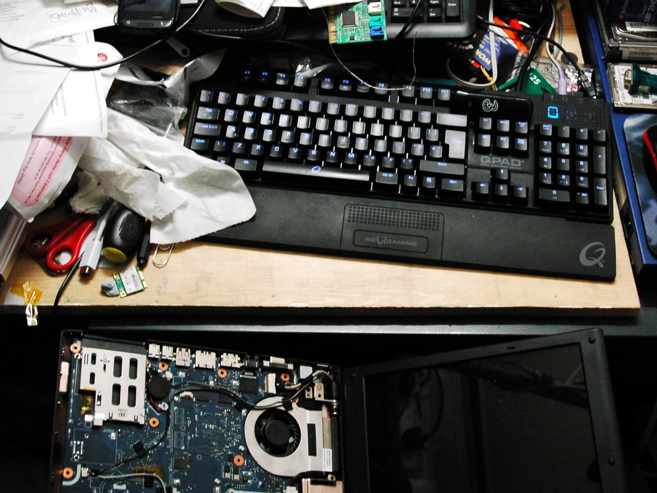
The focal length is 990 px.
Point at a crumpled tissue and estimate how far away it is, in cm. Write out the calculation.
Location: (162, 183)
Edge pixels: (86, 151), (250, 216)
Size in pixels = sqrt((250 - 86)**2 + (216 - 151)**2) = 176 px
Real size ~ 17.3 cm
Distance = focal length * real size / size in pixels = 990 * 17.3 / 176 = 97.3 cm
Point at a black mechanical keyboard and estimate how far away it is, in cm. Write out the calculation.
Location: (414, 171)
Edge pixels: (188, 137), (612, 203)
Size in pixels = sqrt((612 - 188)**2 + (203 - 137)**2) = 429 px
Real size ~ 42.8 cm
Distance = focal length * real size / size in pixels = 990 * 42.8 / 429 = 98.8 cm
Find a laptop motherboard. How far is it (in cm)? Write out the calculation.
Location: (193, 470)
Edge pixels: (55, 451), (342, 489)
Size in pixels = sqrt((342 - 55)**2 + (489 - 451)**2) = 290 px
Real size ~ 26.0 cm
Distance = focal length * real size / size in pixels = 990 * 26.0 / 290 = 88.8 cm
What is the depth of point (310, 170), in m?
0.977
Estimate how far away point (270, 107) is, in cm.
101.0
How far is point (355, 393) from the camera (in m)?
0.963
